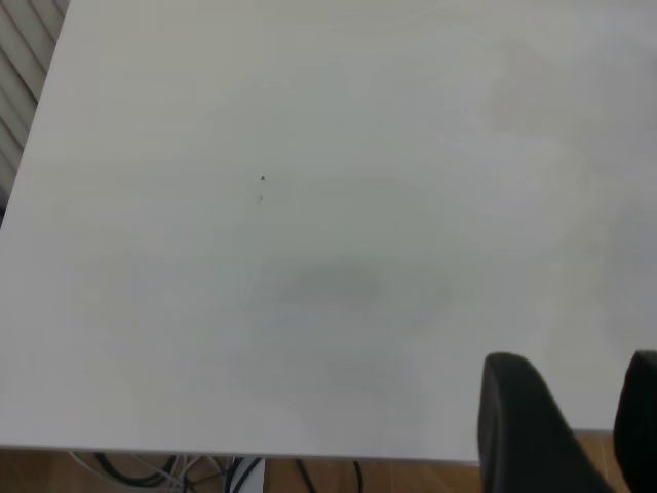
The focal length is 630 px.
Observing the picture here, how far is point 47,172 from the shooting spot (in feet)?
1.87

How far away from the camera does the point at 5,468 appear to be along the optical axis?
4.238 feet

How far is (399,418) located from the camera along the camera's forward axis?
470 millimetres

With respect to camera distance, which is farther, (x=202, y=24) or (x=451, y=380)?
(x=202, y=24)

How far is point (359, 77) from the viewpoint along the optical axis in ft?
2.02

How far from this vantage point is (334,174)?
56.6 cm

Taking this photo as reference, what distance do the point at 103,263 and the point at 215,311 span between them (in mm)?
106

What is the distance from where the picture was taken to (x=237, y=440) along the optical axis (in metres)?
0.46

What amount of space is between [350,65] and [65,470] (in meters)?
1.08

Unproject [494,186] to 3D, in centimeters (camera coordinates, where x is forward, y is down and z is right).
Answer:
(55.8, -6.0, 14.1)

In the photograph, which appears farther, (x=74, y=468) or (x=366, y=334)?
(x=74, y=468)

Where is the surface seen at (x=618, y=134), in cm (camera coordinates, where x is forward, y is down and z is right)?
(58.1, -11.0, 25.9)

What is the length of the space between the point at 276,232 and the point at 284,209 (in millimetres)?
24

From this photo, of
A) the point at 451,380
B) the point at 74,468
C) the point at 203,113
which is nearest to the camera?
the point at 451,380

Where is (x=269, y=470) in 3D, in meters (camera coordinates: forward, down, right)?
(1.238, 0.425, -0.129)

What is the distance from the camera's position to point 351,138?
22.95 inches

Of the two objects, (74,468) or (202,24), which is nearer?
(202,24)

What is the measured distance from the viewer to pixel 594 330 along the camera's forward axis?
0.50m

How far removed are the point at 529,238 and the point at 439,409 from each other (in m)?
0.17

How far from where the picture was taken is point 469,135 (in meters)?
0.58

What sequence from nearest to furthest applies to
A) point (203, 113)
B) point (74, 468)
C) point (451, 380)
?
1. point (451, 380)
2. point (203, 113)
3. point (74, 468)

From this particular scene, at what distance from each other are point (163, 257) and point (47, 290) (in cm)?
9.5
